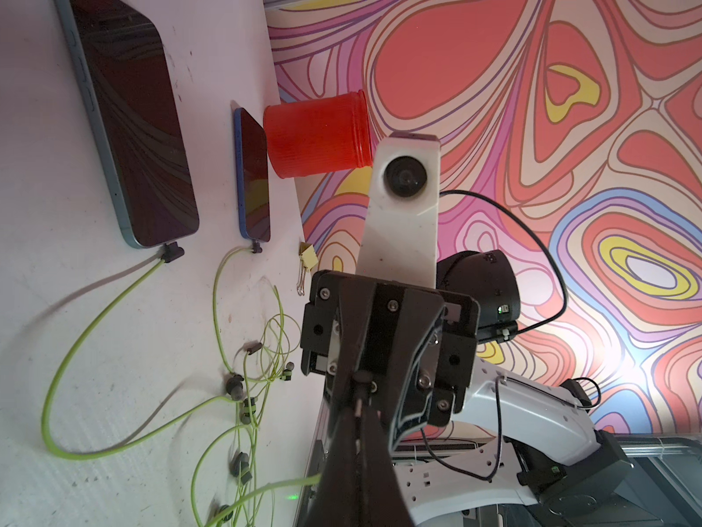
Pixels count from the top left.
(1) Estimate the camera's range to the flat glossy black phones seen at (x=139, y=128). (Unit: inches) Answer in a sentence.
Solution: Its depth is about 7.9 inches.
(2) Give me the depth of the point at (x=316, y=482). (Unit: inches) Tell me briefly.
Solution: 2.6 inches or so.
(3) Quick one: the point at (x=408, y=114) nearer the lens than the point at (x=124, y=221)?
Solution: No.
(4) What is the distance between the camera and the point at (x=440, y=92) (inches)? Answer in a sentence.
Solution: I'd say 21.7 inches.
(5) The point at (x=98, y=165) — depth (inches)? Tell me briefly.
Solution: Close to 6.9 inches.
(6) For the point at (x=555, y=175) and the point at (x=56, y=294), which is farther from the camera? Answer in a sentence.
Solution: The point at (x=555, y=175), it's more distant.
(7) How far is the point at (x=555, y=175) away from the flat glossy black phones seen at (x=139, y=128) (inches)? Tell me briefly.
Solution: Roughly 26.4 inches in a straight line.
(8) What's the length of the vector from the point at (x=56, y=294) to the point at (x=316, y=482) (inches)? Answer in a sentence.
Solution: They're about 6.5 inches apart.
